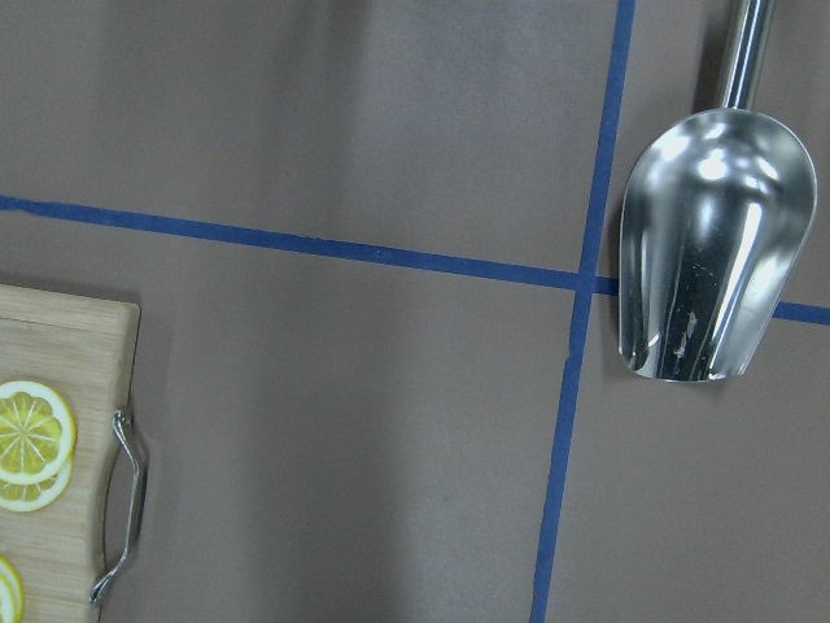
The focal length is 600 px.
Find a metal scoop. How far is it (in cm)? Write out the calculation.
Position in the image: (719, 204)
Edges: (639, 158), (806, 233)
Size in pixels = √((806 - 639)² + (233 - 158)²) = 183 px
Physical size ≈ 9.5 cm
Depth = focal length × physical size / size in pixels = 600 × 9.5 / 183 = 31.1 cm
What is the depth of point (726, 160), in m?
0.312
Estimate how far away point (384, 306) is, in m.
0.357
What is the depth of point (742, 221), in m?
0.314
